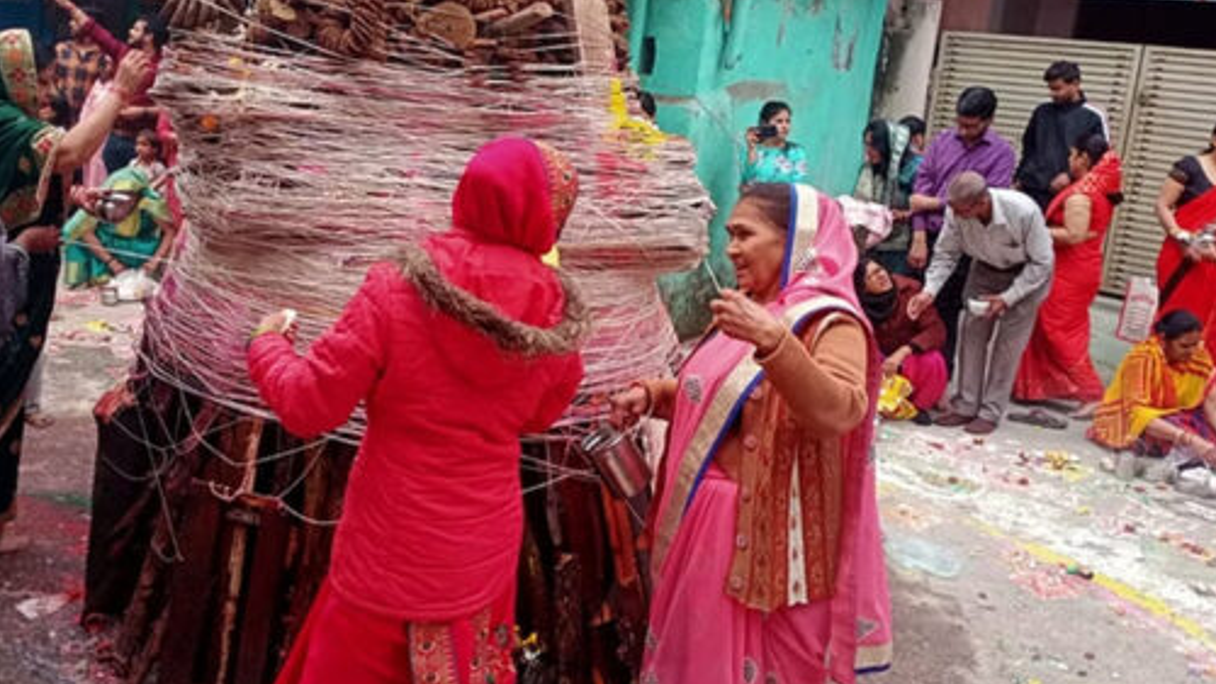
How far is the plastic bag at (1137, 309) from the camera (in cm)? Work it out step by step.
Endpoints: (1148, 277), (1129, 343)
True size ≈ 41.7 cm
Size in pixels = sqrt((1148 - 1129)^2 + (343 - 277)^2) = 69 px
Focal length ≈ 1160 px
Depth = focal length * true size / size in pixels = 1160 * 41.7 / 69 = 701.0 cm
